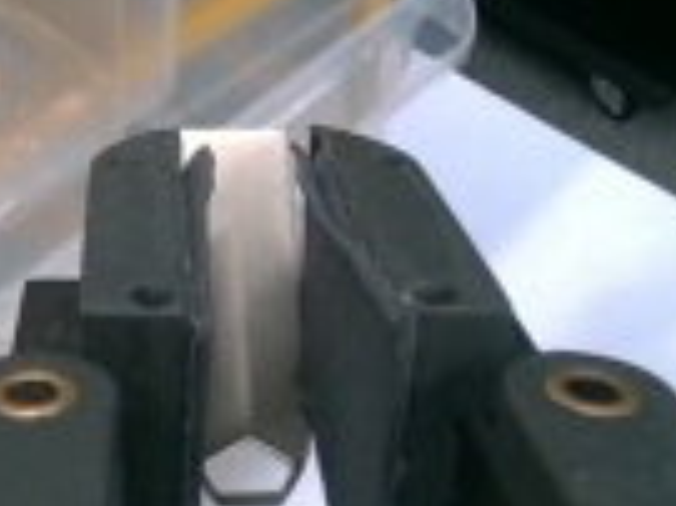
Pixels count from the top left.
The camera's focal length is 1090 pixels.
What's the distance from my viewpoint to the spot at 257,57?
A) 17.7 inches
B) 10.5 inches
C) 6.2 inches
B
Work out how far the spot at 503,67 is from the camera's viewpoint.
A) 44.8 inches
B) 66.6 inches
C) 20.3 inches
D) 30.2 inches
B
From this vantage point, how far off is the spot at 538,323?
A) 21.3 inches
B) 12.6 inches
A
Work out whether the spot at 518,67 or the spot at 463,117 is the more distant one.
A) the spot at 463,117
B) the spot at 518,67
B
distance from camera to the spot at 152,418?
A) 1.5 inches
B) 3.1 inches
B
For this image, determine the depth of the spot at 368,7.
A) 9.2 inches
B) 19.8 inches
A
Quick check: how far is the spot at 463,117 from the spot at 257,57?
A) 107.1 inches
B) 28.6 inches
C) 14.8 inches
D) 55.3 inches
C
how far the spot at 538,323 from the spot at 518,67
A) 17.7 inches
B) 78.1 inches
C) 47.6 inches
D) 29.0 inches
C
